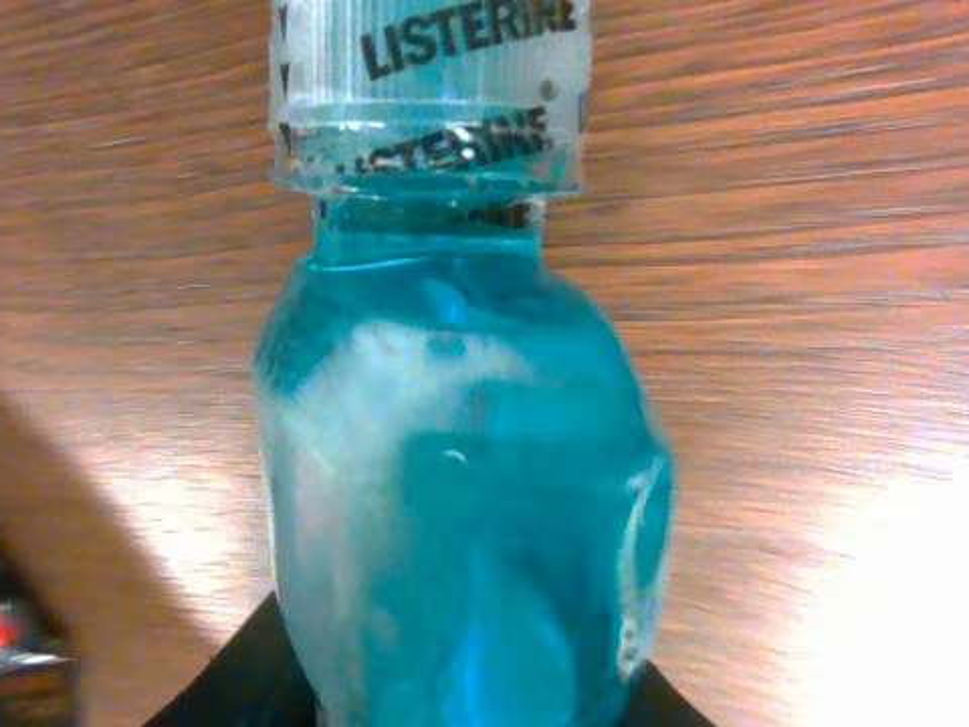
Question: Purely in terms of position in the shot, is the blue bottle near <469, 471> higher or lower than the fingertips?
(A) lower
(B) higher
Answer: (B) higher

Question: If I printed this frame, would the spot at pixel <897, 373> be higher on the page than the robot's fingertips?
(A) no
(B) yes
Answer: (B) yes

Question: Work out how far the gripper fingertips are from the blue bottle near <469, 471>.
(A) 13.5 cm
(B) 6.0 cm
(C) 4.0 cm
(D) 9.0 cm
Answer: (C) 4.0 cm

